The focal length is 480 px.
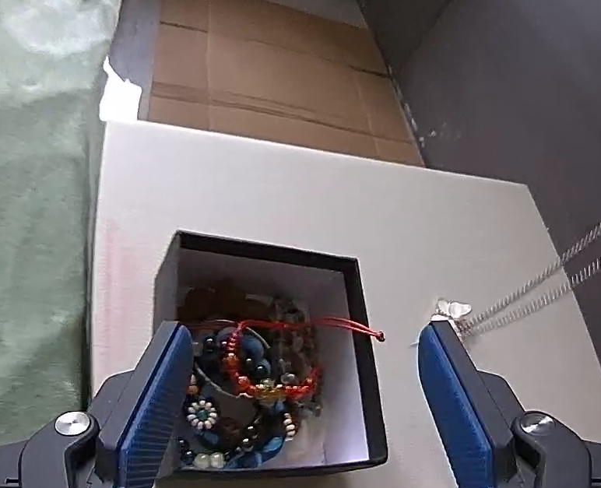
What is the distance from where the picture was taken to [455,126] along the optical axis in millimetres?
1091

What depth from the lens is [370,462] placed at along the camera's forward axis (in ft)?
0.682

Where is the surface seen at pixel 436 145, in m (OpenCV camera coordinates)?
(0.342, -0.243, 1.154)

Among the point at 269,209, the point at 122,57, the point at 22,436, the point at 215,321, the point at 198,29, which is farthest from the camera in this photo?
the point at 198,29

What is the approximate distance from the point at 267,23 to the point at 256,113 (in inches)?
15.06

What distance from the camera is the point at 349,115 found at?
1161mm

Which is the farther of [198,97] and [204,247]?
[198,97]

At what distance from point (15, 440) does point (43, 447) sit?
16.5 centimetres

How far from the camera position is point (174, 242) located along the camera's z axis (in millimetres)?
222

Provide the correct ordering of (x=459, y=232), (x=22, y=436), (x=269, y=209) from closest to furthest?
(x=22, y=436), (x=269, y=209), (x=459, y=232)

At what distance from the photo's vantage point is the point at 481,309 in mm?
373

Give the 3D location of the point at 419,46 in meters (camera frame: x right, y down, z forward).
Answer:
(0.332, -0.545, 1.224)

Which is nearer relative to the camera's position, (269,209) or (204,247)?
(204,247)

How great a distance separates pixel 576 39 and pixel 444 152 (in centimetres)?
44.0

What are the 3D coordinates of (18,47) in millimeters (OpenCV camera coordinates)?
(-224, -151, 308)

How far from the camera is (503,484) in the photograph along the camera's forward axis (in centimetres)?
7.0

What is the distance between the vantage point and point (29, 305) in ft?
0.755

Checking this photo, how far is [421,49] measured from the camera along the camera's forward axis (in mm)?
1209

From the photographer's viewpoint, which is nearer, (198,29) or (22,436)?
(22,436)

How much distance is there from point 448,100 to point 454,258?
846 mm

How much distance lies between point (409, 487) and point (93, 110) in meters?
0.344

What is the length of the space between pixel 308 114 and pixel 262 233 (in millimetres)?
833

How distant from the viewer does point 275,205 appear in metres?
0.338
